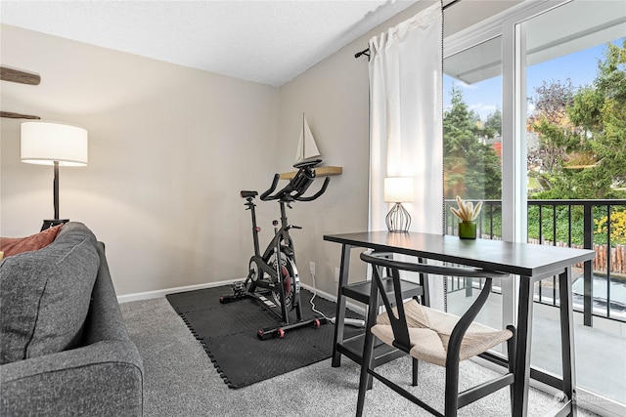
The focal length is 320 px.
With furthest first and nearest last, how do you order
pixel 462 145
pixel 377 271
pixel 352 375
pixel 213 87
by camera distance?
pixel 213 87
pixel 462 145
pixel 352 375
pixel 377 271

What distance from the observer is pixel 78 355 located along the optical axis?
69cm

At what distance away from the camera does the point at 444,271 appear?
109cm

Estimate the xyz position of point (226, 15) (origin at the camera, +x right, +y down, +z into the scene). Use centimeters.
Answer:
(-69, -155, 254)

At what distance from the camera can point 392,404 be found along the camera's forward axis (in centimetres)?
161

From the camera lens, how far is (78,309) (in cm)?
83

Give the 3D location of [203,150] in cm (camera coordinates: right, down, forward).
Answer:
(-124, -66, 362)

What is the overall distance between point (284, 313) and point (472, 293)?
55.5 inches

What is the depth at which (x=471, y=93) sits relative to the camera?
2.18 m

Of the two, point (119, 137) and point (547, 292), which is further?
point (119, 137)

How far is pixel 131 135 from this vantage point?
3.23m

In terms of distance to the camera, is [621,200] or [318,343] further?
[318,343]

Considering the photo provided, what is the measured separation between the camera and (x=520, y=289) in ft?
3.78

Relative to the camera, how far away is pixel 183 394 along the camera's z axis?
168 cm

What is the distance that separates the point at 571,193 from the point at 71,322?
7.47 ft

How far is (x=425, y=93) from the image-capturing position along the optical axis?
2188mm

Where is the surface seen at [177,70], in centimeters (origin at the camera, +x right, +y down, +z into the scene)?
(-147, -150, 346)

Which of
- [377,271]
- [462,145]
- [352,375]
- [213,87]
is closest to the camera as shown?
[377,271]

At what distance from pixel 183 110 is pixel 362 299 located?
289 cm

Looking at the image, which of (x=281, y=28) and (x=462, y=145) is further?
(x=281, y=28)

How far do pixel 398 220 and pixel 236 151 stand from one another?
7.59ft

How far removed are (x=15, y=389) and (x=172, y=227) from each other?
3.01 meters

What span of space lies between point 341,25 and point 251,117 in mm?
1657
